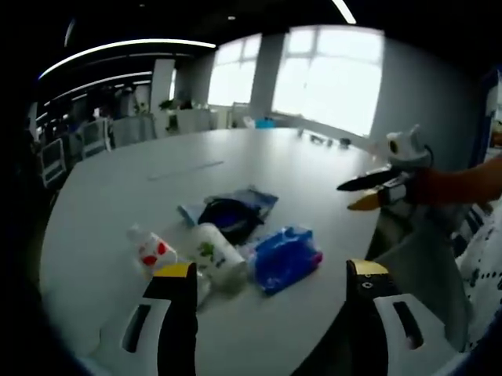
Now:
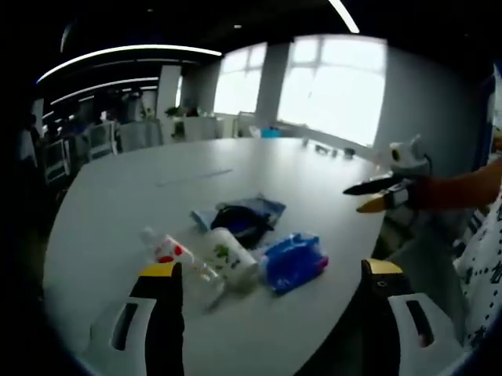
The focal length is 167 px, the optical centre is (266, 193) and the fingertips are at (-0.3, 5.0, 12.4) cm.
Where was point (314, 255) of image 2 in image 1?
[308, 250]
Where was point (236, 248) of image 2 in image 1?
[222, 246]
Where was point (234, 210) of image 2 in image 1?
[224, 203]
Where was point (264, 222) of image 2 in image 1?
[255, 216]
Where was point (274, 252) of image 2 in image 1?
[264, 248]
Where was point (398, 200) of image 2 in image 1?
[394, 197]
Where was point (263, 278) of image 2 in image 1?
[252, 276]
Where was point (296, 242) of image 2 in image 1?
[288, 237]
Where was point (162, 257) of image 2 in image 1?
[146, 256]
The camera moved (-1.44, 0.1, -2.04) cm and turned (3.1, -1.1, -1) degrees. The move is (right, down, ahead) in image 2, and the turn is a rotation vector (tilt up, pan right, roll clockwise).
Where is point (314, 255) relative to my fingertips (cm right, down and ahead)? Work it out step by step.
Same point in image 1: (308, 250)
Lens distortion: small
Corrected for the turn = (308, 250) rotated by (-3.1, 1.1, 1) degrees = (311, 261)
Shift in y = 261 − 255 = 6 px, too small to triangulate
Depth by eye ≈ 29.2 cm
Right of the camera ≈ 9.2 cm
Down from the camera ≈ 11.9 cm
From the fingertips = (right, down, depth) − fingertips = (9.2, 11.9, 29.2) − (-0.3, 5.0, 12.4) = (9.5, 6.9, 16.8) cm
Between the fingers? no
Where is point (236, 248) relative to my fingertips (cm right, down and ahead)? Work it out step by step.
Same point in image 1: (222, 246)
Lens distortion: too large to triangulate
Depth by eye ≈ 23.4 cm
Right of the camera ≈ -4.4 cm
Down from the camera ≈ 8.2 cm
From the fingertips = (right, down, depth) − fingertips = (-4.4, 8.2, 23.4) − (-0.3, 5.0, 12.4) = (-4.1, 3.2, 11.0) cm
Between the fingers? no
